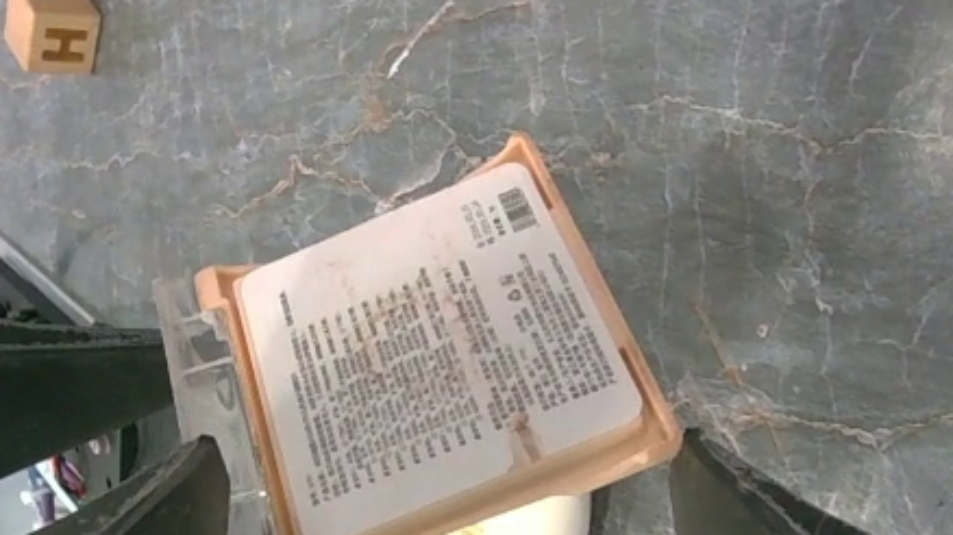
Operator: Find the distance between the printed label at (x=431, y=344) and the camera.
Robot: around 16.1 cm
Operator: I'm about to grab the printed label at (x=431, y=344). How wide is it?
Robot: around 5.8 cm
